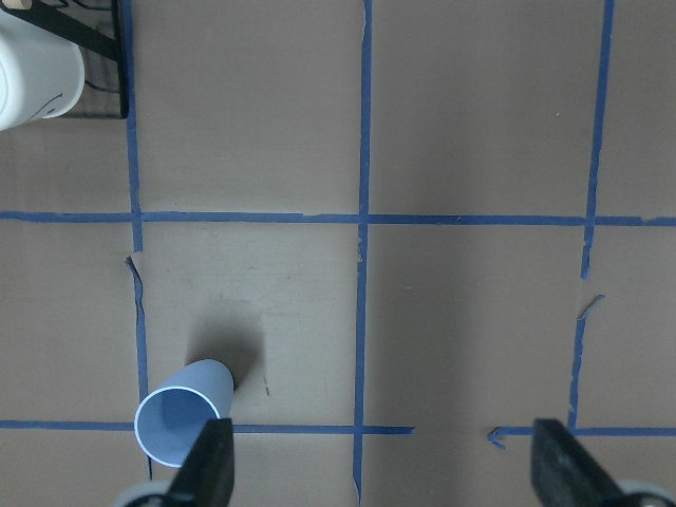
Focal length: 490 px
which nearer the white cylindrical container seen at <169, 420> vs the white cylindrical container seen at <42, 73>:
white cylindrical container seen at <42, 73>
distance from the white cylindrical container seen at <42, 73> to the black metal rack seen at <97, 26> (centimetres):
15
